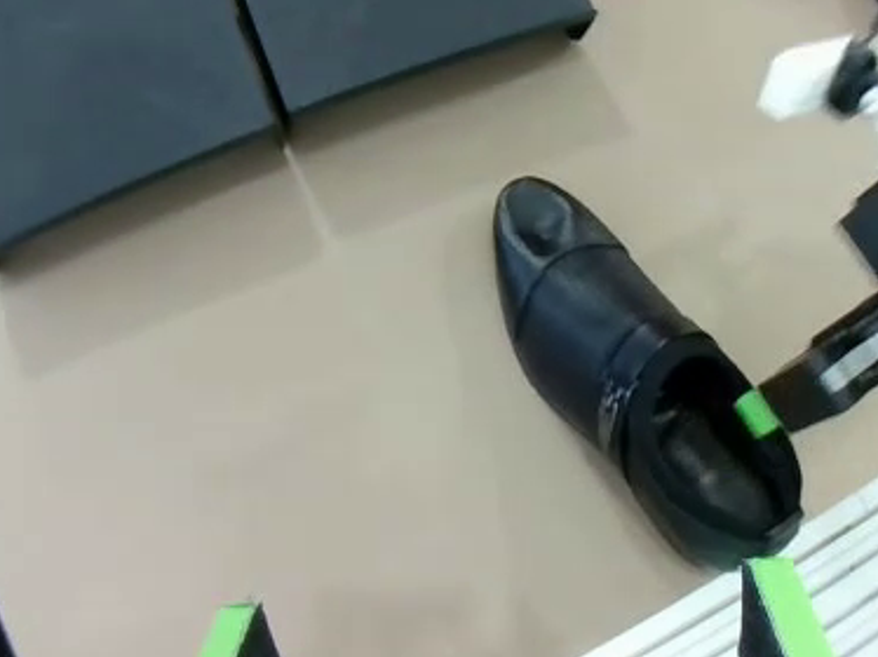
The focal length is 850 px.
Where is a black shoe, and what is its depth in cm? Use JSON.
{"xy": [620, 364], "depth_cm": 45.6}
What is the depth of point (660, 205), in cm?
56.5
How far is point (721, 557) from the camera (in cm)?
44.0
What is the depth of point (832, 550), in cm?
65.3
